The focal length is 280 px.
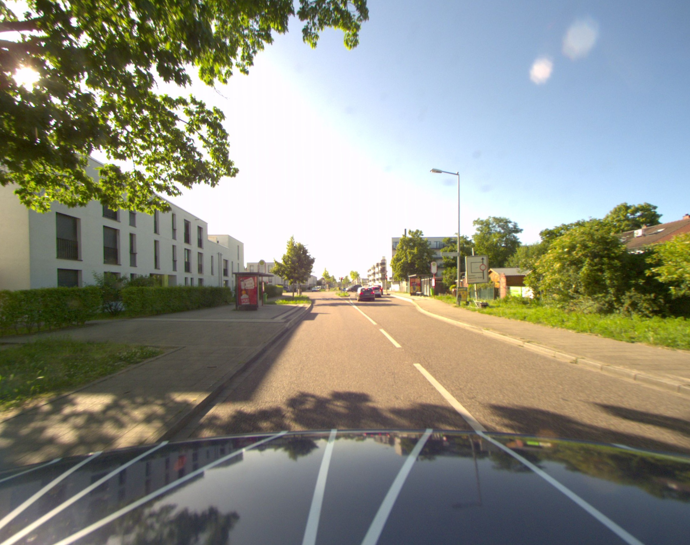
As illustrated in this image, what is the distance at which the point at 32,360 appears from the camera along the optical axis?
16.6 feet

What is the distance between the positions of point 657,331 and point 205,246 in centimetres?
3444

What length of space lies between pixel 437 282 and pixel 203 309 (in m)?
24.1

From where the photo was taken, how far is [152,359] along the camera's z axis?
580 centimetres

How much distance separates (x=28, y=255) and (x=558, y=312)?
23513mm

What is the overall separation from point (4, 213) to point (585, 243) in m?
24.7

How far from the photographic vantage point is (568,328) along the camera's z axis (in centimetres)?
880

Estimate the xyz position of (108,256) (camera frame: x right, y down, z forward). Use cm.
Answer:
(-1497, -97, 1726)

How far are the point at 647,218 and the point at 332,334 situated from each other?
62.7m

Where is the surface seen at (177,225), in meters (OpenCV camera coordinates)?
(-15.54, -4.24, 25.69)

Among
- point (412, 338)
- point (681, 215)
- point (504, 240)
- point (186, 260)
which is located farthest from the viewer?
point (504, 240)

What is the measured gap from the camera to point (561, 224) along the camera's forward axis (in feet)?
161

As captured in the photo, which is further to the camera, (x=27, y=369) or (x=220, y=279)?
(x=220, y=279)

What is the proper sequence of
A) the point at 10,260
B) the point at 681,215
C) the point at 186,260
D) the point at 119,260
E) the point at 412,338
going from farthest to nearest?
the point at 681,215, the point at 186,260, the point at 119,260, the point at 10,260, the point at 412,338

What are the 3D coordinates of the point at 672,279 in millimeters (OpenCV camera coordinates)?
(9701, 230, 8779)

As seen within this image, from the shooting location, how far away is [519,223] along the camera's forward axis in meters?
49.8

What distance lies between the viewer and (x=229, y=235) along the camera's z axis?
40.3 m

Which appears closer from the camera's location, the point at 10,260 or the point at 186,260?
the point at 10,260

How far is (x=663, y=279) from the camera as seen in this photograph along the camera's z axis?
916 centimetres

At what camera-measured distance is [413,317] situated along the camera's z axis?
1419cm

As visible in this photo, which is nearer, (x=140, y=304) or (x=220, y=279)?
(x=140, y=304)

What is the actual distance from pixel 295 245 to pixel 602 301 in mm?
25522

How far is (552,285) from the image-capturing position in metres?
12.7
